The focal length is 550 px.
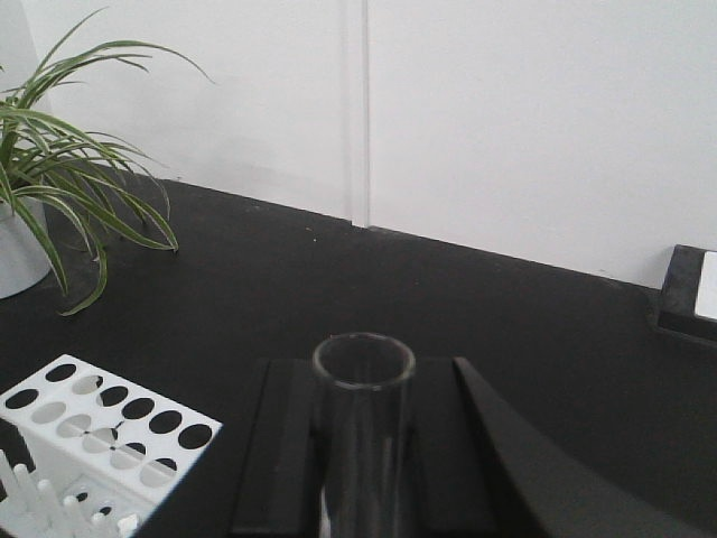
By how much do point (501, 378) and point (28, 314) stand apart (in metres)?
0.566

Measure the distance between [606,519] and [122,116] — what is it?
1151 millimetres

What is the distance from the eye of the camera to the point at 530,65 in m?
0.675

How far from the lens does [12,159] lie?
2.236ft

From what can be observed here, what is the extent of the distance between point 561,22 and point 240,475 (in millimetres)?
680

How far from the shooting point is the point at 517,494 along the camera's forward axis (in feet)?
0.229

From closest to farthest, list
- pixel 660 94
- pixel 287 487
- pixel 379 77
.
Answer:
pixel 287 487 < pixel 660 94 < pixel 379 77

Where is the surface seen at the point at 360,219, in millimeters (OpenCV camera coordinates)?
(2, -49, 889)

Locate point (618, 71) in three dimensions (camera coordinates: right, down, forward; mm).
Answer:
(294, -202, 633)

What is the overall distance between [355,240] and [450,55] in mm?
296

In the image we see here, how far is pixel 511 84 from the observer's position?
0.696 metres

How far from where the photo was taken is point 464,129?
0.750m

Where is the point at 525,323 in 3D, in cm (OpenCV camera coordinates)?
(19.7, 8.7, 65.7)

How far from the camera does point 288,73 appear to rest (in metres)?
0.846

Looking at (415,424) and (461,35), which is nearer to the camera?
(415,424)

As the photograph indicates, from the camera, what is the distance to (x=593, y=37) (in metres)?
0.632

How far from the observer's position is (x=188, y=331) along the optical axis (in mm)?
651

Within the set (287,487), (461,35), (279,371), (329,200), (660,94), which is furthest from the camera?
(329,200)

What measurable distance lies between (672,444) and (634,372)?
0.095 m

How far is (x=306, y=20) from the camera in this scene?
0.794m

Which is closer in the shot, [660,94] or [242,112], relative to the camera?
[660,94]

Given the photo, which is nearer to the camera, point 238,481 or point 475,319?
point 238,481

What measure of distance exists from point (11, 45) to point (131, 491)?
1033 mm
